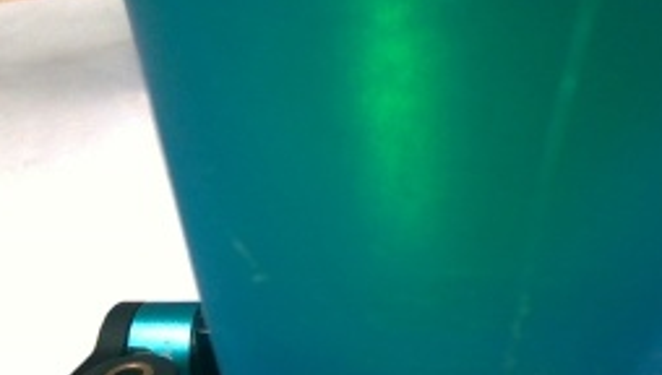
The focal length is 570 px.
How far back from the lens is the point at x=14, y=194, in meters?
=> Around 0.310 meters.
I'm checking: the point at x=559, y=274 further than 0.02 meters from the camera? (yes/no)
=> Yes.
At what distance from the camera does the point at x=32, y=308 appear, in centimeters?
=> Around 24.6 centimeters.
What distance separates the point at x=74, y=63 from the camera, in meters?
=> Around 0.430 meters.
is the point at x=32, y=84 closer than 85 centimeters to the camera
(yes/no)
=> Yes.
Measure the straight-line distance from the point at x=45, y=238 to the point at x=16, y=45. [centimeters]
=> Around 24.4 centimeters.
